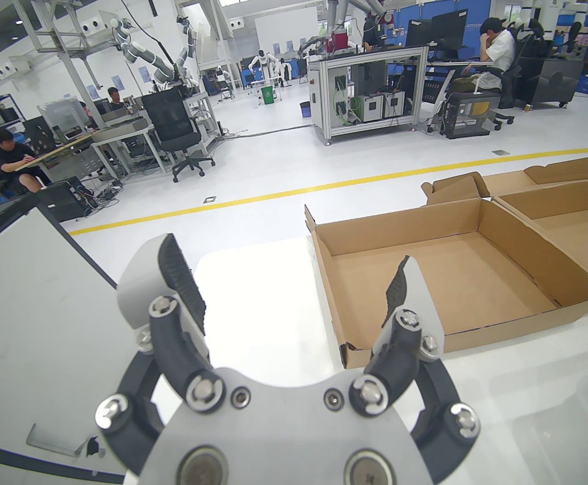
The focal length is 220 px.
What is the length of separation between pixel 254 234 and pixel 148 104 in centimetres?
238.6

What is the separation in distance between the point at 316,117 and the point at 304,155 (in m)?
0.719

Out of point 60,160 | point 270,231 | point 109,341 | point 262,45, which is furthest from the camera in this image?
point 262,45

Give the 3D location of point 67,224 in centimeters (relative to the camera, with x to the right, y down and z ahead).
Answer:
(-269.1, -25.9, 254.2)

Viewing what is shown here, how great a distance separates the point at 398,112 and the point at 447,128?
2.038ft

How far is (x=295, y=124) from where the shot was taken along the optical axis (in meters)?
3.785

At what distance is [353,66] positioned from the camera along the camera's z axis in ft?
9.056

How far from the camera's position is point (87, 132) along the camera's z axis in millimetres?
3111

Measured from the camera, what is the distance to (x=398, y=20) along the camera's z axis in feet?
8.935

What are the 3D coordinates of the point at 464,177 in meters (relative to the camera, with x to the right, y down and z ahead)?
(0.357, -0.136, 0.423)

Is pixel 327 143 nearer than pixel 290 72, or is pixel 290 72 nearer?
pixel 327 143

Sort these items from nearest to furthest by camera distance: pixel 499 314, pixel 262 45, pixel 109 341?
pixel 499 314 → pixel 109 341 → pixel 262 45

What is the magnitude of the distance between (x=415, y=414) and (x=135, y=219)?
275.5 centimetres

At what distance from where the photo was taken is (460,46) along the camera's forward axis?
2152 millimetres

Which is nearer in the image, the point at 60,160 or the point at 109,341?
the point at 109,341

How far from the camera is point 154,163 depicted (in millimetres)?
3606

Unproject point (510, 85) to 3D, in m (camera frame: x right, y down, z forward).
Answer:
(2.732, -1.953, 2.357)

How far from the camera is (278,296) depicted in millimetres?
382

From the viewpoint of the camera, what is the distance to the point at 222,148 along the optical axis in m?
3.617

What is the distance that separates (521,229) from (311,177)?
6.824 feet

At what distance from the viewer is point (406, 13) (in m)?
2.677

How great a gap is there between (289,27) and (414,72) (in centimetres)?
395.9

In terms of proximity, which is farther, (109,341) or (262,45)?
(262,45)
